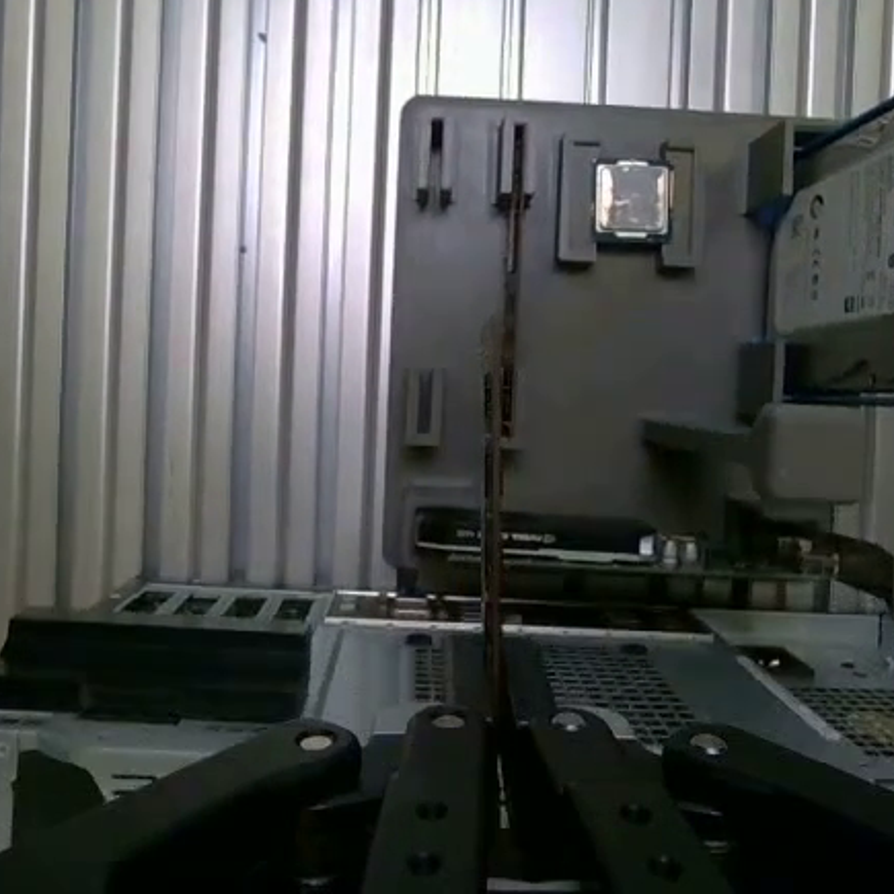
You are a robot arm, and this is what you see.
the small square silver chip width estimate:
3.3 centimetres
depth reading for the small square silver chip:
35.8 centimetres
